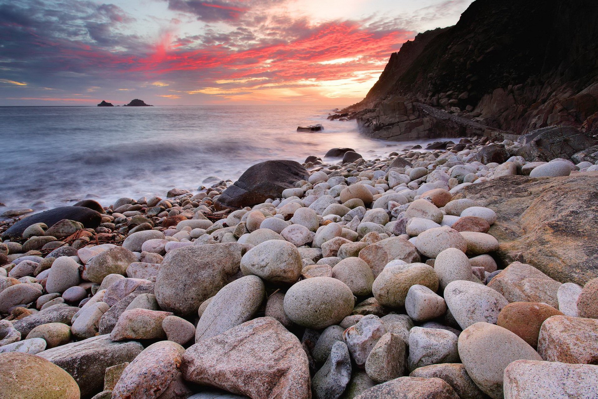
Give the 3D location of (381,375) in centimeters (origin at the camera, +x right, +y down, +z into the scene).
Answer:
(31, 67, 119)

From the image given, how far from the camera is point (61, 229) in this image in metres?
5.07

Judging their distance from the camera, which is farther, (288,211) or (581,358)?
(288,211)

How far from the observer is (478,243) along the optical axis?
218 cm

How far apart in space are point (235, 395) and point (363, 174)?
604 centimetres

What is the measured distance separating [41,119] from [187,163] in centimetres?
3548

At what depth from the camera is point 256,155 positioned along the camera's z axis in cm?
1455

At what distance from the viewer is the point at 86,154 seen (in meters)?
12.7

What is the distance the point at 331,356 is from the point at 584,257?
1.68 m

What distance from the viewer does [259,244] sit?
76.2 inches

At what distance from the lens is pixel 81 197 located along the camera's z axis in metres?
8.35

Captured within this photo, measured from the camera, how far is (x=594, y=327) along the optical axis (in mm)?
1102

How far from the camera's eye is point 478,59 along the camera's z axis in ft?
68.2

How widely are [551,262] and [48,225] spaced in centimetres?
684

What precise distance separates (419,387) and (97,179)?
11.5 meters

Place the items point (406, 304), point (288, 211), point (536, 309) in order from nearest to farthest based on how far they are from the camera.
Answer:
point (536, 309) < point (406, 304) < point (288, 211)

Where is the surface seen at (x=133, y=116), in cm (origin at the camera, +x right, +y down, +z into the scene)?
(-2291, -1157, 4341)

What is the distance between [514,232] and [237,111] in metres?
65.7

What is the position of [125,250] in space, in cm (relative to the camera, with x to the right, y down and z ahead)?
(-169, 50, 306)

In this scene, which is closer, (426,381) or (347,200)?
(426,381)

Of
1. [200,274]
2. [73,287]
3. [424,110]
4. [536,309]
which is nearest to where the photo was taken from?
[536,309]

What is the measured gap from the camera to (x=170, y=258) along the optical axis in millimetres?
2100
